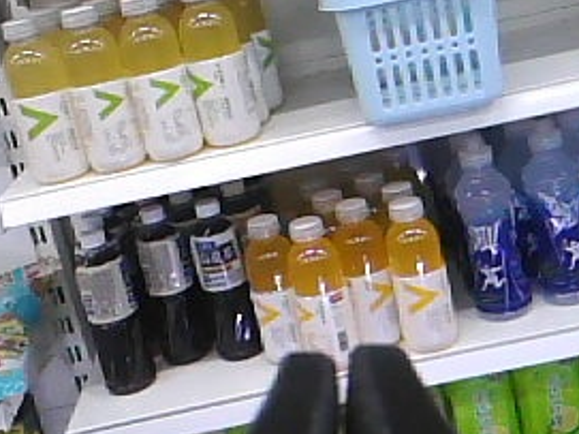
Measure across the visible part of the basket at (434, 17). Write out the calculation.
True size ~ 16.1 cm
Opposite edges: (342, 36), (495, 5)
Size in the image = sqrt((495 - 342)**2 + (36 - 5)**2) = 156 px
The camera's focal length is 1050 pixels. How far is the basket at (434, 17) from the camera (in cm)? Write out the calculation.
Distance = focal length * true size / size in the image = 1050 * 16.1 / 156 = 108.4 cm
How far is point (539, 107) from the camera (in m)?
1.156
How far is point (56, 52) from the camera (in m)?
1.153
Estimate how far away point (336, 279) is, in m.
1.228
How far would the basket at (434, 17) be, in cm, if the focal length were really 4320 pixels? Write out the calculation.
Distance = focal length * true size / size in the image = 4320 * 16.1 / 156 = 445.8 cm
